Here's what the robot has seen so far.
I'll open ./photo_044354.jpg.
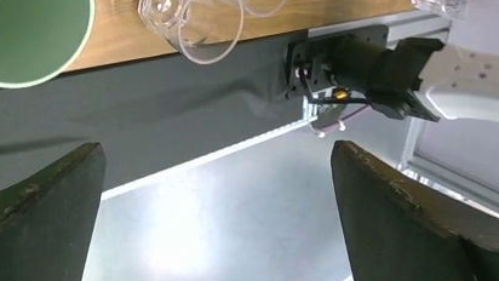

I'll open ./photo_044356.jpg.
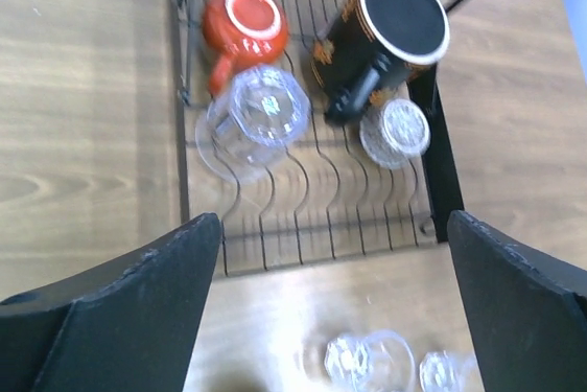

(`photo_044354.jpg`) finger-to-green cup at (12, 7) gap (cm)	22.7
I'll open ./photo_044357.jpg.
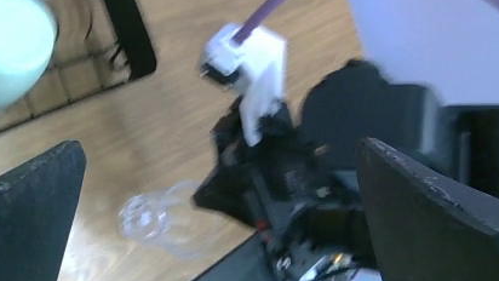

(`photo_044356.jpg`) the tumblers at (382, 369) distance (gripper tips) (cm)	33.7
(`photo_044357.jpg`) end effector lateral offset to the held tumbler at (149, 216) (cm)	6.8 left
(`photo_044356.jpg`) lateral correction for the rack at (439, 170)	right
